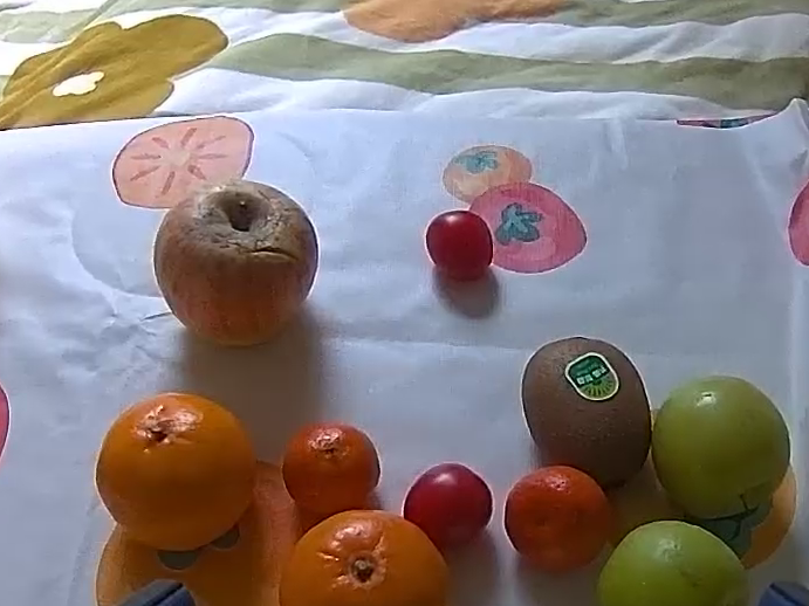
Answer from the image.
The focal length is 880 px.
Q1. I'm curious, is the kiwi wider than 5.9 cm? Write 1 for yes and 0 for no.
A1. 0

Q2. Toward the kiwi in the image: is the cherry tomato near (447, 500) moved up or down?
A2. Up.

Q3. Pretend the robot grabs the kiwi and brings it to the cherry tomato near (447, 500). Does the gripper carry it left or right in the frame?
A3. Left.

